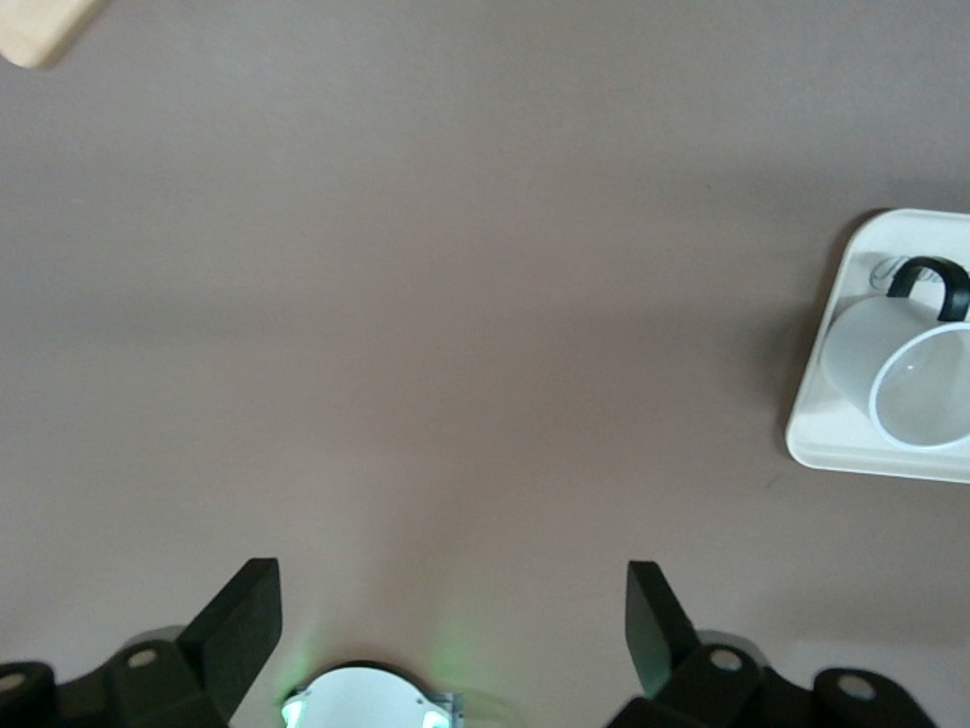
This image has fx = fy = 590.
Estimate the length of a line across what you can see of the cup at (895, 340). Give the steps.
True size ~ 12.7 cm
Opposite edges: (895, 275), (895, 445)
Size in pixels = 445 - 275 = 170 px
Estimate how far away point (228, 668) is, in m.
0.123
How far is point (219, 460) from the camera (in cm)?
54.5
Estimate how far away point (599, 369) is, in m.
0.492
